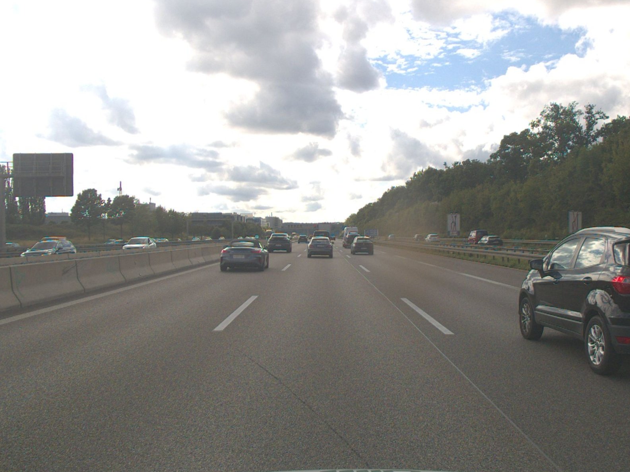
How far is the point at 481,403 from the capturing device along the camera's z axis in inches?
232

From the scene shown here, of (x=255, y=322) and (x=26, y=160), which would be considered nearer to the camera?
(x=255, y=322)

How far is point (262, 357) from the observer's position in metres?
8.19

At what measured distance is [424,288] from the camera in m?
19.2

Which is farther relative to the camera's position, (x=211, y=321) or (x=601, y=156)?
(x=601, y=156)

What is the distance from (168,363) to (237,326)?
129 inches

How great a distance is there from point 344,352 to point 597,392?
3.21 m

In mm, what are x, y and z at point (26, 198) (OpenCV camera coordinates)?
(-24474, -3071, 55312)

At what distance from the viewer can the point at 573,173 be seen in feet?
228

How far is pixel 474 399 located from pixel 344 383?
4.47 feet

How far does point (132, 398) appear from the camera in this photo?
611cm

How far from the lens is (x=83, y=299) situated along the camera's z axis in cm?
1540

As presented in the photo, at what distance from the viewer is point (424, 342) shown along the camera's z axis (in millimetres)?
9388

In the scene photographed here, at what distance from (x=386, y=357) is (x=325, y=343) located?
1127mm

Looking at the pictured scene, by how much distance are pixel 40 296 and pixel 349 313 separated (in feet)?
23.1

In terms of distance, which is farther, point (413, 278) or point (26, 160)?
point (26, 160)

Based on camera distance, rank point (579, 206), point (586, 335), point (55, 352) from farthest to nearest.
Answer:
point (579, 206) → point (55, 352) → point (586, 335)

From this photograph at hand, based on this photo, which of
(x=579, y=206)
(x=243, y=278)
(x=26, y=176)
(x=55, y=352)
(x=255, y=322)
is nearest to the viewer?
(x=55, y=352)

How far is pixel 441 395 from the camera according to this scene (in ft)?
20.6

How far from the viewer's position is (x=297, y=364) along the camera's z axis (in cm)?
769

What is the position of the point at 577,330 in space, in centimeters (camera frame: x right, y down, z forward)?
(334, 115, 807)

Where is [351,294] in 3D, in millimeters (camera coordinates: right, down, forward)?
(962, 1479, 17004)

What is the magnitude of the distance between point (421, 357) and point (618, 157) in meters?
59.0
